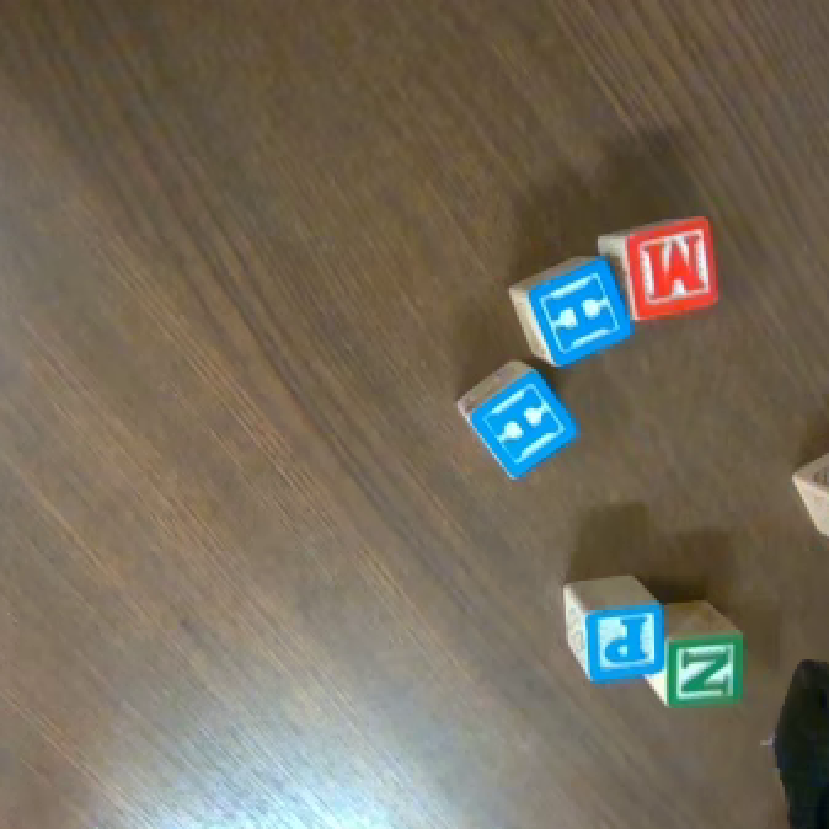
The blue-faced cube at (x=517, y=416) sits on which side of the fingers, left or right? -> The blue-faced cube at (x=517, y=416)? right.
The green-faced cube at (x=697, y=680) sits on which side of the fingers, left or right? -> The green-faced cube at (x=697, y=680)? right.
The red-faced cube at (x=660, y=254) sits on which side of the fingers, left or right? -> The red-faced cube at (x=660, y=254)? right.
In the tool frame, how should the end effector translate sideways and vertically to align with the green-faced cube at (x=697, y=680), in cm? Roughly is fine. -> Go 14 cm right and 15 cm down.
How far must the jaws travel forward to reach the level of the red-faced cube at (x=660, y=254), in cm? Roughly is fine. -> Looks like 21 cm.
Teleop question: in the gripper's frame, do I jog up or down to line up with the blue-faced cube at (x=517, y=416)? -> Move down.
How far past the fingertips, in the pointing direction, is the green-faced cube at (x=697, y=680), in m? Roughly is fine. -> About 0.17 m.
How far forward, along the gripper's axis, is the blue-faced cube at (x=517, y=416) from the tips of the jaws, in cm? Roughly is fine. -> It's 19 cm.
